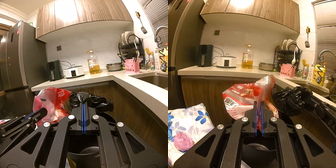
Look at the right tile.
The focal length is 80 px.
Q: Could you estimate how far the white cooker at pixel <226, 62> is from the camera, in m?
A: 0.902 meters.
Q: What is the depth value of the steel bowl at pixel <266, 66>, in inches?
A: 44.2 inches.
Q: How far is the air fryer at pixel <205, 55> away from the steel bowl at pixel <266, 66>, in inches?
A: 34.4 inches.
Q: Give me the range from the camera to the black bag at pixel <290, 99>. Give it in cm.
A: 14.4 centimeters.
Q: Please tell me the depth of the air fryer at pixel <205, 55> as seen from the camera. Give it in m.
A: 0.865 meters.
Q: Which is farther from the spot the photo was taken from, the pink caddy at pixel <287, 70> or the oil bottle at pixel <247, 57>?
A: The oil bottle.
